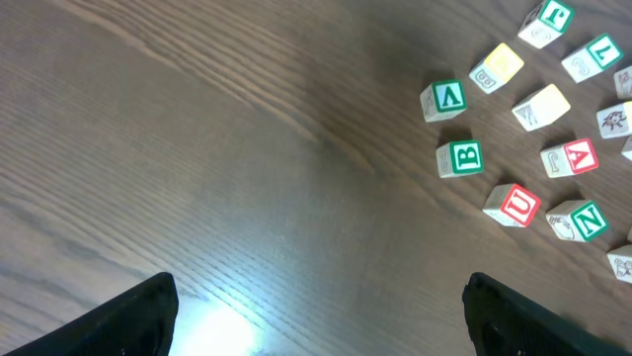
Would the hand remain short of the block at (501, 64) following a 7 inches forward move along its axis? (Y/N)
Y.
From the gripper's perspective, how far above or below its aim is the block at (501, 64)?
Up by 1.4 inches.
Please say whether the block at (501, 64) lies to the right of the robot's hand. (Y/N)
Y.
